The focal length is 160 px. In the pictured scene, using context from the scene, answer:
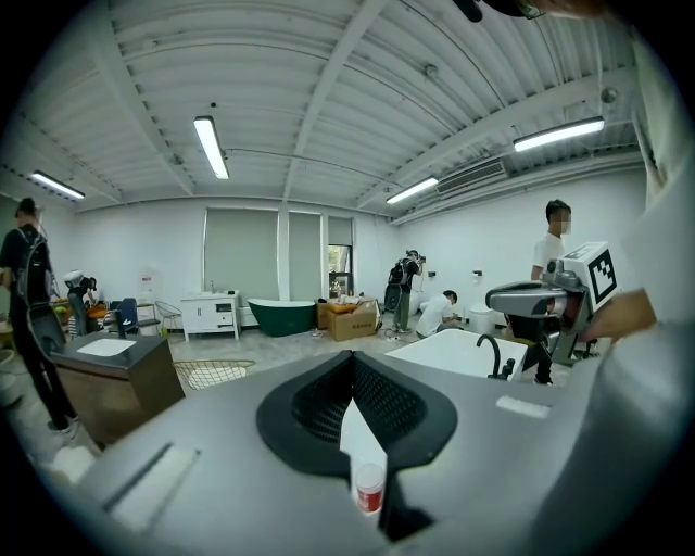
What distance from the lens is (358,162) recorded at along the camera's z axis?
88.69 inches

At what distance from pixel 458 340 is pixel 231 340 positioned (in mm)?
3197

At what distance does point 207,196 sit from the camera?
2290 millimetres

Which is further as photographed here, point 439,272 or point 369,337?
point 439,272

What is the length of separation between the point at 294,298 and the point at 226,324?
4.780ft

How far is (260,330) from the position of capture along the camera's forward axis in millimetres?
2876

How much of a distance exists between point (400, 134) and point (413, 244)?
9.844 feet

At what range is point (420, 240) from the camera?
4036 mm

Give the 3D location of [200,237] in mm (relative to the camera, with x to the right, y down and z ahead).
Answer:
(-2864, -760, 2465)

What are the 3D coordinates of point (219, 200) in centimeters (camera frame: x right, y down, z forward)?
(-260.2, -154.0, 261.4)

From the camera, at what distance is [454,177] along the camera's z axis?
2298mm

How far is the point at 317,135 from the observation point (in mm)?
1626

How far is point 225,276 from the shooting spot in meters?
2.75

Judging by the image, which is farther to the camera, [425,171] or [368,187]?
[368,187]

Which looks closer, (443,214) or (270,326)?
(270,326)

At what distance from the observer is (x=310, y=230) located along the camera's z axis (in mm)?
3573

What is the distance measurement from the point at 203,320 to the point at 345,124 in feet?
11.48
